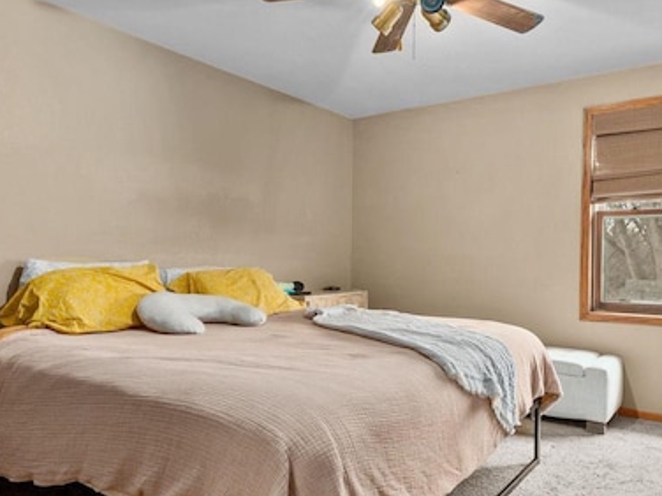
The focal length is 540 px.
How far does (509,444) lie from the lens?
10.5 feet

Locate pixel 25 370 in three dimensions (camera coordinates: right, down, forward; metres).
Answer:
(-1.14, 0.46, 2.01)

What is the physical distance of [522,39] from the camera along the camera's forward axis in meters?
3.38

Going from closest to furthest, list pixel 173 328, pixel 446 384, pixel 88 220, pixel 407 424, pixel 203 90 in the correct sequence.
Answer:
pixel 407 424 → pixel 446 384 → pixel 173 328 → pixel 88 220 → pixel 203 90

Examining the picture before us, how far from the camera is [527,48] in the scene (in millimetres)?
3502

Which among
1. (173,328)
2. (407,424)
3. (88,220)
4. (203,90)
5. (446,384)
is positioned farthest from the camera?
(203,90)

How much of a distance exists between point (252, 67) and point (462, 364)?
2838 mm

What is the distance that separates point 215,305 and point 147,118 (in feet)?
4.78

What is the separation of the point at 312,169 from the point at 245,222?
96 centimetres

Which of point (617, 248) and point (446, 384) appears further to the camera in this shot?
point (617, 248)

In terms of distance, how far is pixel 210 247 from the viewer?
397 cm

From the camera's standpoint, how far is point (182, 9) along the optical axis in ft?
9.99

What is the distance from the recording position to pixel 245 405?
4.55ft

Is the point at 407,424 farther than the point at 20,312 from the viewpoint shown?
No

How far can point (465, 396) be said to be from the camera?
197cm

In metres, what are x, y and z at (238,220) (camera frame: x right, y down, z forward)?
(-0.72, -0.21, 4.19)

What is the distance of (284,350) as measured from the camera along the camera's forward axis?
214 centimetres

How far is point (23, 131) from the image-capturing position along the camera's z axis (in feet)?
9.61

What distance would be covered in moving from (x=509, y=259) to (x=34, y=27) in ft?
11.9

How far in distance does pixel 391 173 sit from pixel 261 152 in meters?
1.34

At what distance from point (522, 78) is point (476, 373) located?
111 inches

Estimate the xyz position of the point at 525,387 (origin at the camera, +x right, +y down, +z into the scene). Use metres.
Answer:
(0.90, 0.65, 2.50)

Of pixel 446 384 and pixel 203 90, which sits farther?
pixel 203 90
